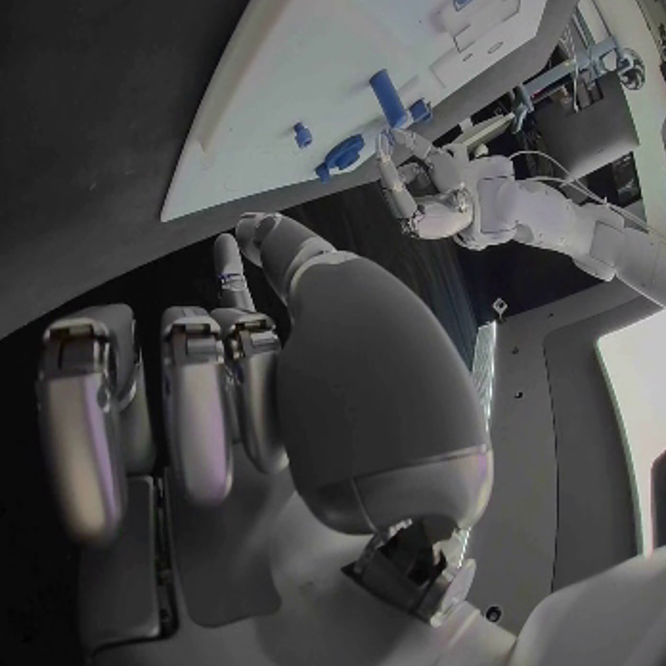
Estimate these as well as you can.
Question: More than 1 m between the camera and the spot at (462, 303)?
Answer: yep

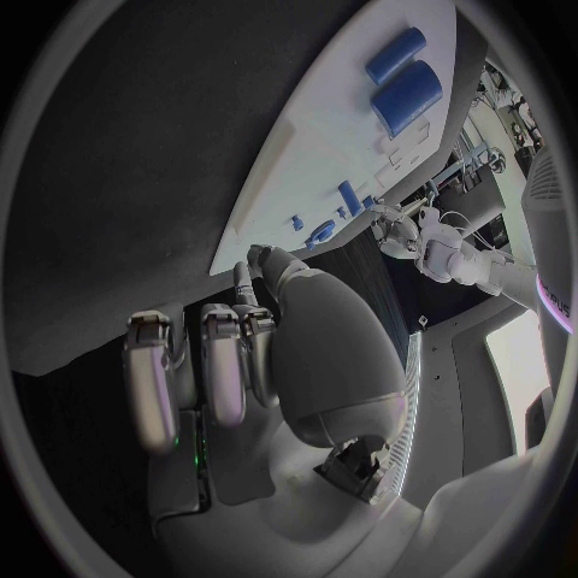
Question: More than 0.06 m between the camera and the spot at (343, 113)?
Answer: yep

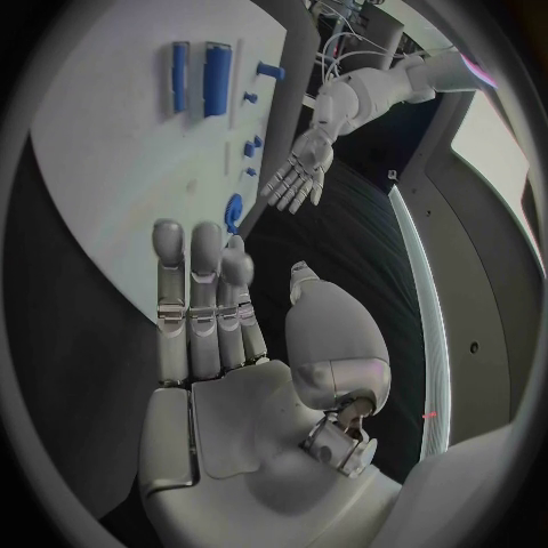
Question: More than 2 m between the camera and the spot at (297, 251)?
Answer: nope

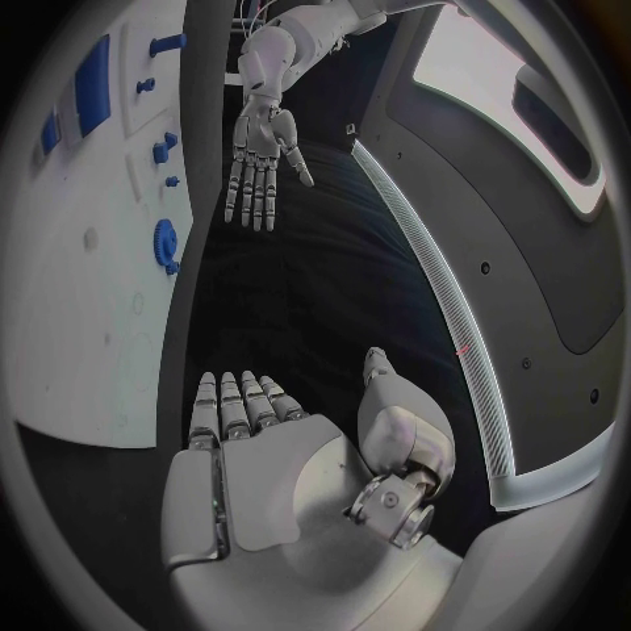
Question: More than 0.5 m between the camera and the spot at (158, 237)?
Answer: nope

